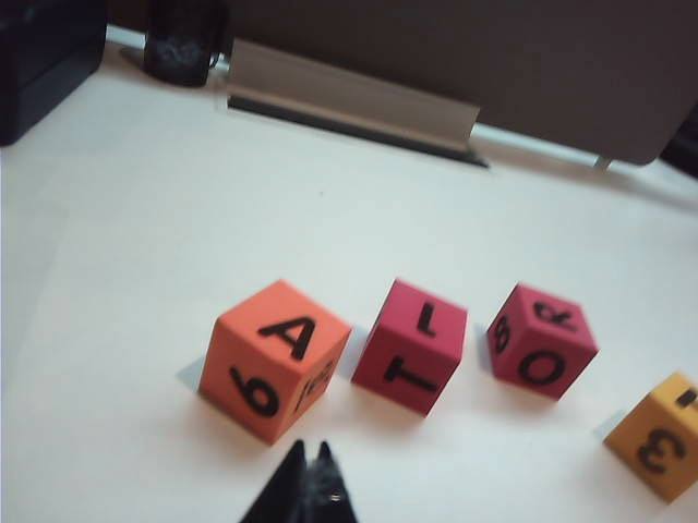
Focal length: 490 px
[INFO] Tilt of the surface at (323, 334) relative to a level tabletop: 2°
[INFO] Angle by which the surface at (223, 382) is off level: 87°
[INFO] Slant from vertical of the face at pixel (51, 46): 0°
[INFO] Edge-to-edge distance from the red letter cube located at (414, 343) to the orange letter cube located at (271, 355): 20 millimeters
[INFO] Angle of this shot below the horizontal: 33°
